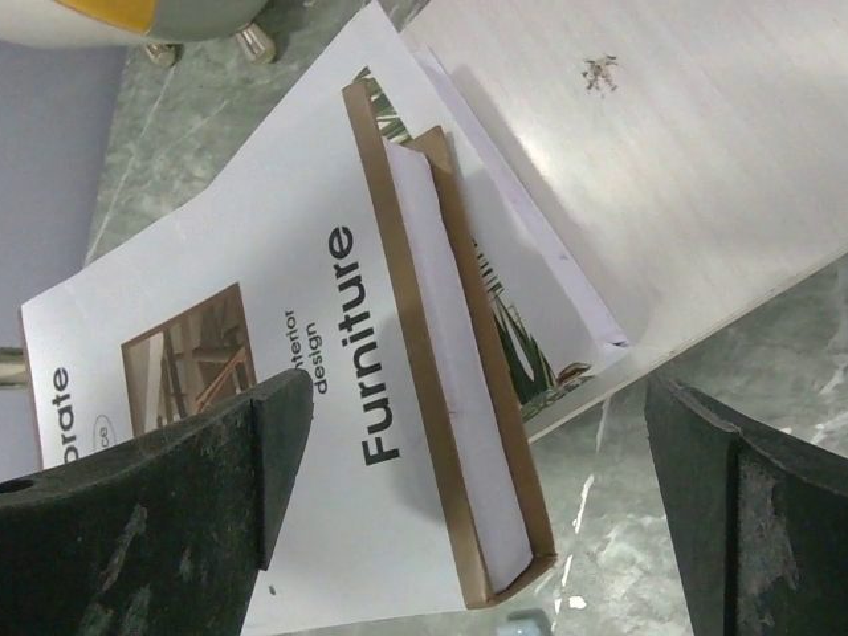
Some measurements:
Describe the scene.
Two dark gripper fingers reach in from the bottom corners, over a book or book-like box with a printed cover. Another item with a green leaf picture lies beneath it, partly on a pale, flat board. The surface below is greenish and marbled, and part of a rounded object shows at the top left.
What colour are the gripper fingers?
Very dark, nearly black.
The brown-edged book at (457, 384) — how far ahead of the fingertips along the approach axis? Report lengths in cm.
1
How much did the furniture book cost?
The photo can't show its price.
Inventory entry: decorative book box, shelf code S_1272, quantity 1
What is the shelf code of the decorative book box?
S_1272
